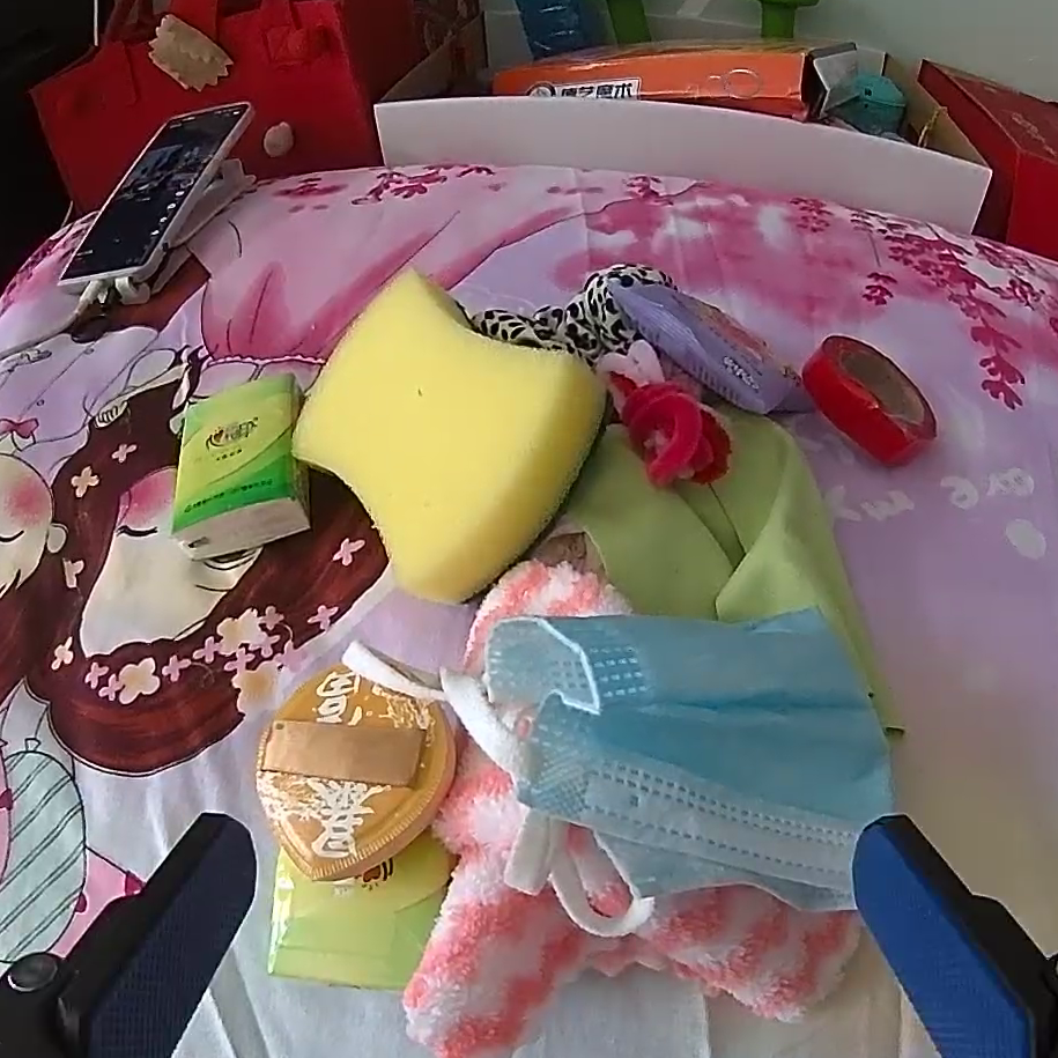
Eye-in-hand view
Dragging the phone to the left in the image: away from the centre or toward the centre?
away from the centre
To slide the phone toward the centre of the photo, which side of it should I push, left or right?
left
